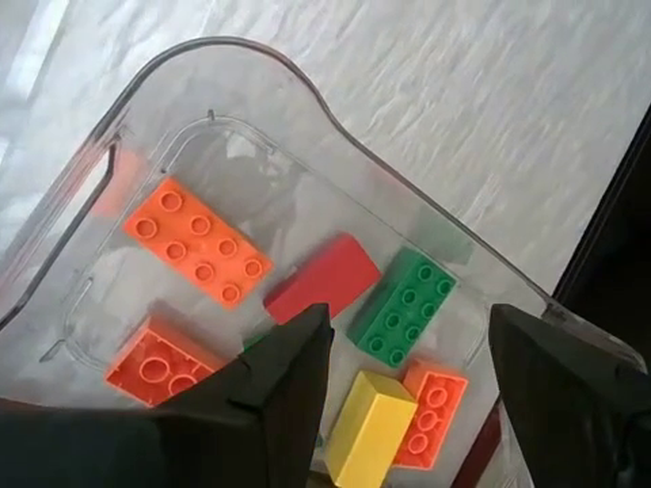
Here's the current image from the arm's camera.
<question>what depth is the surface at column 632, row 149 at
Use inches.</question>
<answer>12 inches</answer>
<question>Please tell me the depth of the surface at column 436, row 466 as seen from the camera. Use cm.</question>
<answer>31 centimetres</answer>
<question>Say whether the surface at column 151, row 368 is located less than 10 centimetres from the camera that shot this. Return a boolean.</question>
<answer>false</answer>
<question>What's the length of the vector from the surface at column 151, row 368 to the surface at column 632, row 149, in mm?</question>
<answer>341 millimetres</answer>
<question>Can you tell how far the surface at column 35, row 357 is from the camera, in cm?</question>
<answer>22 centimetres</answer>
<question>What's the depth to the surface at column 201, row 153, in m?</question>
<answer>0.23 metres</answer>
